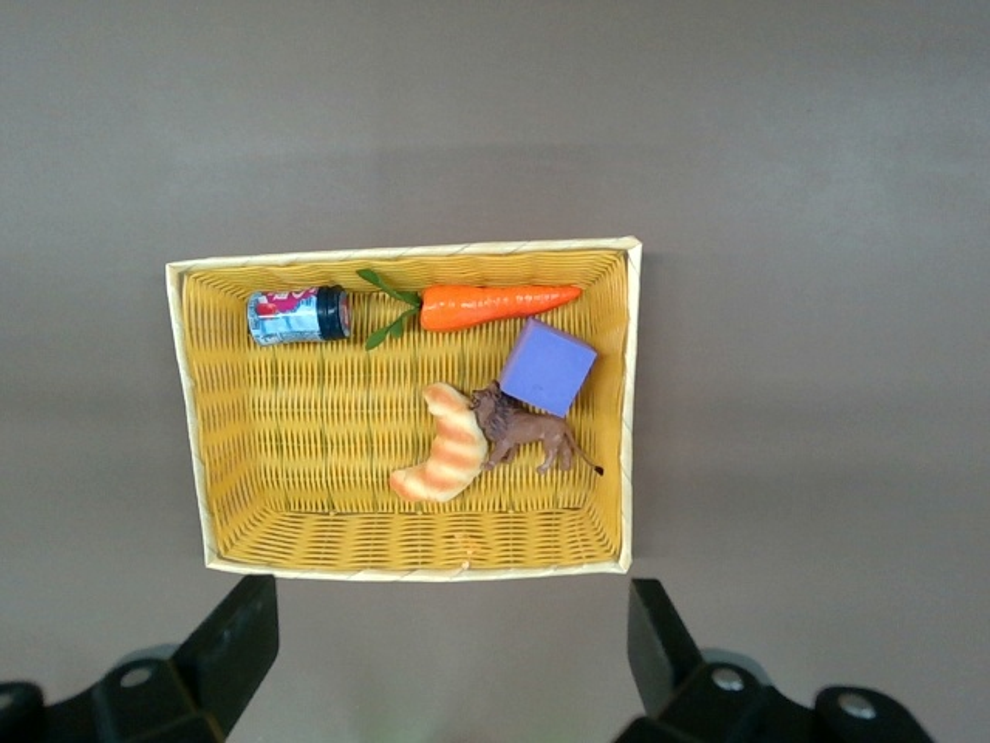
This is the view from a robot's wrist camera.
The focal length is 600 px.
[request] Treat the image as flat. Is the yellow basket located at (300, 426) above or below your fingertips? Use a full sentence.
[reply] In the image, the yellow basket located at (300, 426) is above the fingertips.
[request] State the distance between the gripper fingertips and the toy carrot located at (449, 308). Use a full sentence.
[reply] The Euclidean distance from the gripper fingertips to the toy carrot located at (449, 308) is 372 millimeters.
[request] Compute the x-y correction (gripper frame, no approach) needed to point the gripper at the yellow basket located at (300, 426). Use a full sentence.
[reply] The in-plane displacement from the gripper axis to the yellow basket located at (300, 426) amounts to 175 millimeters left and 38 millimeters down.
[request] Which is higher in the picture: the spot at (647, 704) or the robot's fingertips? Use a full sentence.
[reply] The robot's fingertips are higher in the picture.
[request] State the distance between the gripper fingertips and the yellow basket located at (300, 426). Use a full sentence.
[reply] The Euclidean distance from the gripper fingertips to the yellow basket located at (300, 426) is 448 millimeters.
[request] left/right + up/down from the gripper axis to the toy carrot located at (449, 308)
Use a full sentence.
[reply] To line the gripper up with the toy carrot located at (449, 308) in its own frame, it should move 28 millimeters left and 74 millimeters up.
